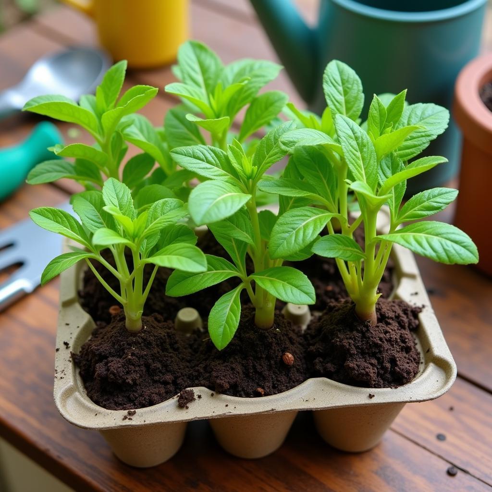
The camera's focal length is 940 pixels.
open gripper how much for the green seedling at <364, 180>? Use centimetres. 7.6
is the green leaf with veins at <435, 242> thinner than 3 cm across Yes.
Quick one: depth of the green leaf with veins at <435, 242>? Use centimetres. 35.9
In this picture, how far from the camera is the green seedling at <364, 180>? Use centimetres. 37.3
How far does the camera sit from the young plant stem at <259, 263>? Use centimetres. 40.1
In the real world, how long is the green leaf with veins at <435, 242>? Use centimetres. 3.9
